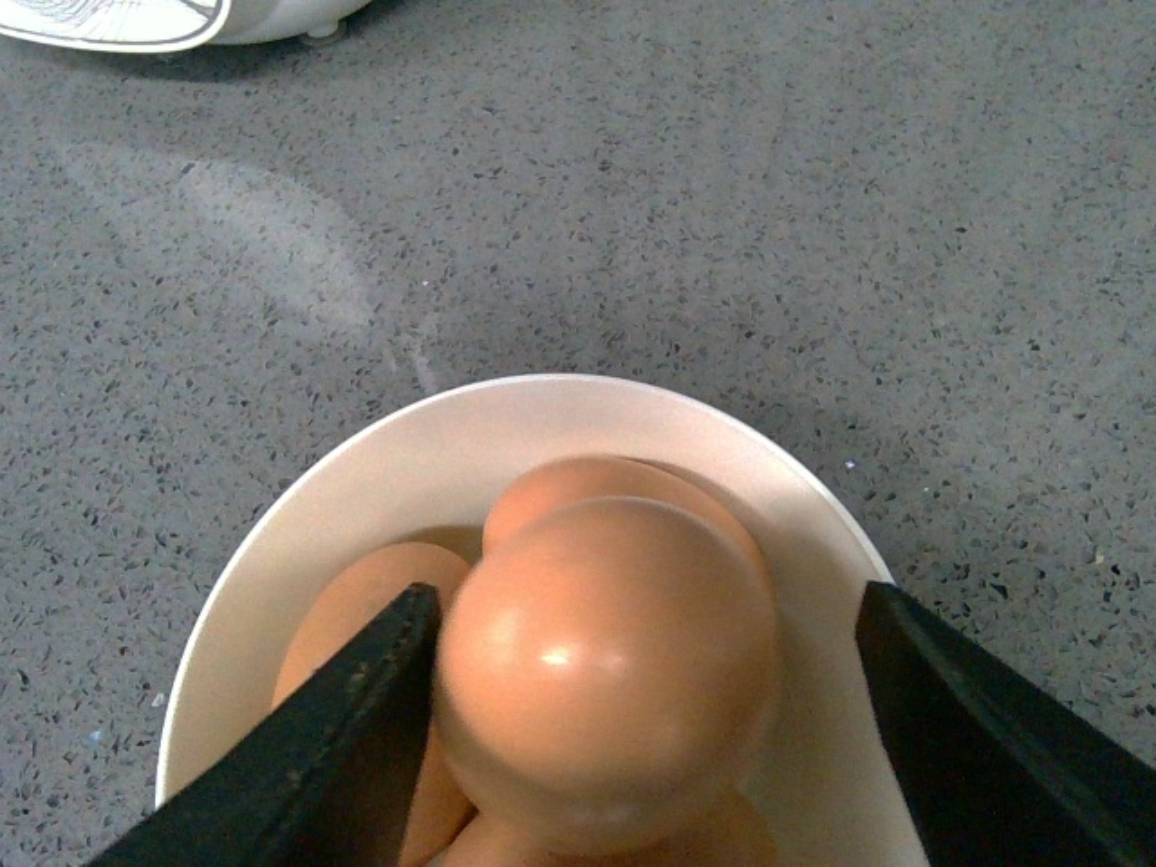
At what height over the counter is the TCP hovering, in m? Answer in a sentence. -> The drop is 0.059 m.
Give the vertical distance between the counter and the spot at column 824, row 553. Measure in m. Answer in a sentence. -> Its height is 0.043 m.
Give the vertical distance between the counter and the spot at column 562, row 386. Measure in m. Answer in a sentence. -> It's 0.048 m up.
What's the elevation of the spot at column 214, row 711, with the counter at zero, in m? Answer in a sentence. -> Its height is 0.039 m.
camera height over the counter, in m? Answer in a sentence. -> The camera is at 0.158 m.
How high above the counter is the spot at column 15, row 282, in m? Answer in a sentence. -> It's 0.000 m up.
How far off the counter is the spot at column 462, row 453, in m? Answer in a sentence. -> Its height is 0.039 m.
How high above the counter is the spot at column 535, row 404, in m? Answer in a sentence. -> It's 0.046 m up.
